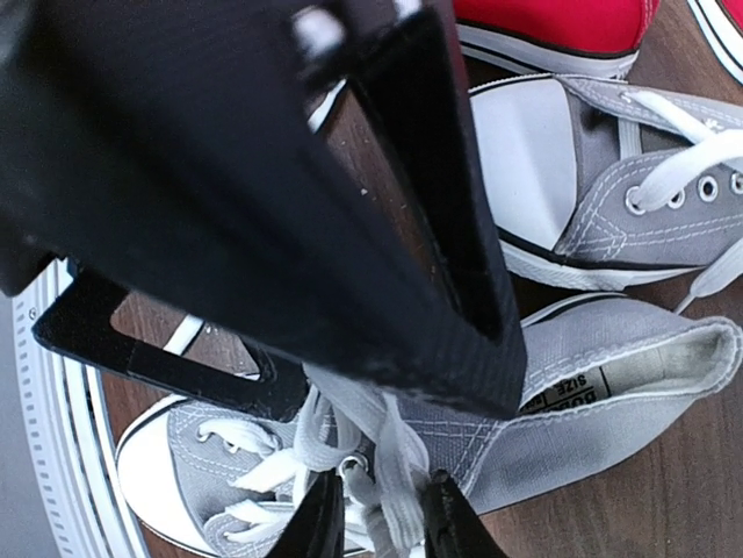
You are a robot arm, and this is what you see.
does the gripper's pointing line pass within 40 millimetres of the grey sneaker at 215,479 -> No
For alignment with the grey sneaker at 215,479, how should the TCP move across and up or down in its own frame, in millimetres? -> Left: 62 millimetres and down: 33 millimetres
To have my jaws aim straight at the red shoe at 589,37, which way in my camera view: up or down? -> Up
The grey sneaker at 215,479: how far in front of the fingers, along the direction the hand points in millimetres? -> ~22 millimetres
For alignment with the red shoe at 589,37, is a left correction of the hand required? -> No
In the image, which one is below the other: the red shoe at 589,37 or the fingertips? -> The fingertips
